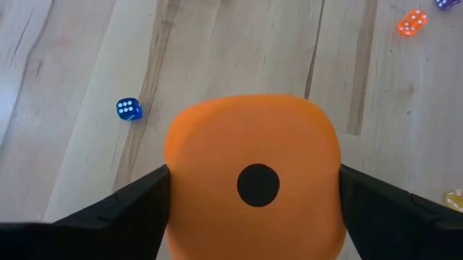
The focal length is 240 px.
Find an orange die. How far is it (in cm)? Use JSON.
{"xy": [414, 21], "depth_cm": 18.2}
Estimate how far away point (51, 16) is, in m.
0.196
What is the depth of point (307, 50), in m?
0.189
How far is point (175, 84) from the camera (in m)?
0.186
